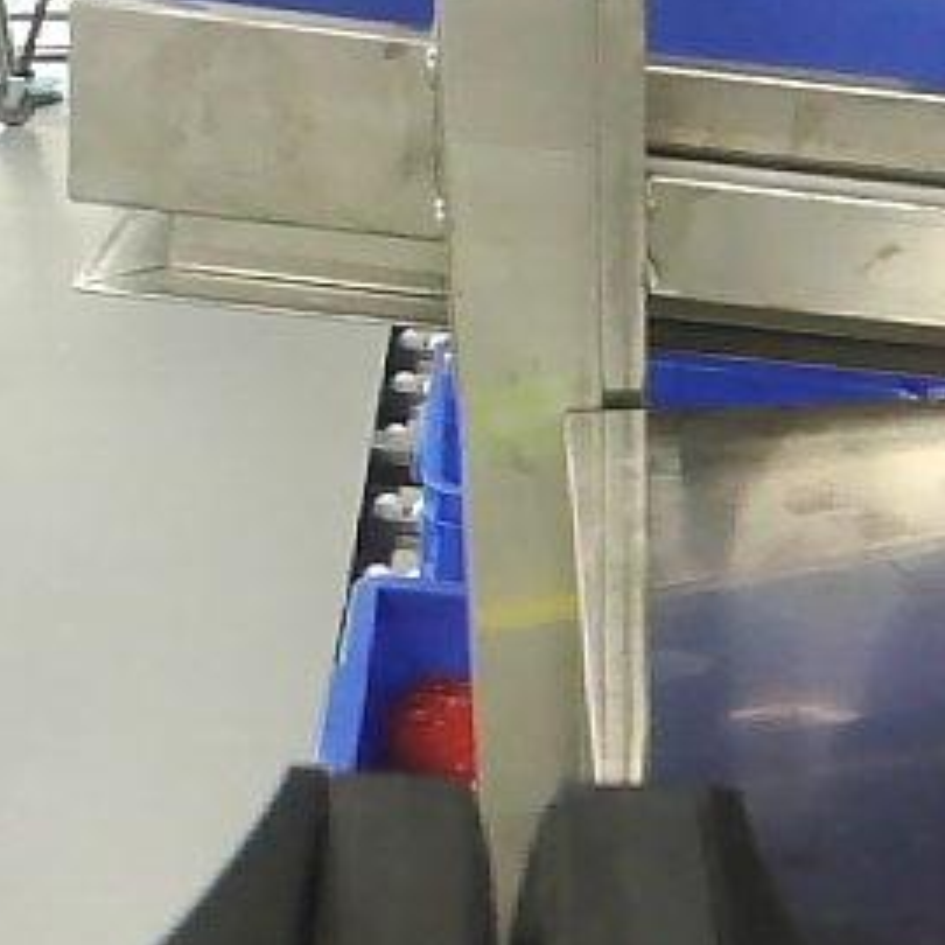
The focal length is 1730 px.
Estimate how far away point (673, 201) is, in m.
0.552
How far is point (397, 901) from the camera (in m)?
0.102
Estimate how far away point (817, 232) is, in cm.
55.6
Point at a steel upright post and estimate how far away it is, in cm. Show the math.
Position in the image: (533, 281)
Endpoints: (455, 336), (641, 328)
Span in the image = sqrt((641 - 455)**2 + (336 - 328)**2) = 186 px
True span ~ 6.0 cm
Distance = focal length * true span / span in the image = 1730 * 6.0 / 186 = 55.8 cm
